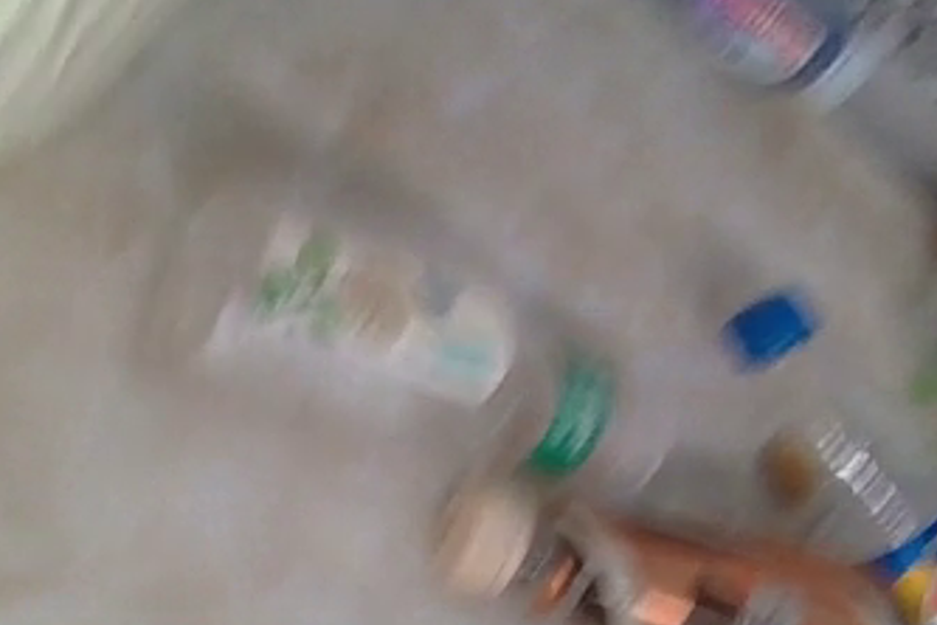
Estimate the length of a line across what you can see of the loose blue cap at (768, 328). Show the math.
Physical size ≈ 3.3 cm
Endpoints: (730, 354), (808, 302)
Size in the image = √((808 − 730)² + (354 − 302)²) = 94 px
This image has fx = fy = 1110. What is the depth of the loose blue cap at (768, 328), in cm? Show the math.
Depth = focal length × physical size / size in the image = 1110 × 3.3 / 94 = 39.0 cm
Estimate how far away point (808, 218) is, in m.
0.49
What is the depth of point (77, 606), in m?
0.30
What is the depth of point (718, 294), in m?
0.45
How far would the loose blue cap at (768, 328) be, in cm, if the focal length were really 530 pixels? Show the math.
Depth = focal length × physical size / size in the image = 530 × 3.3 / 94 = 18.6 cm
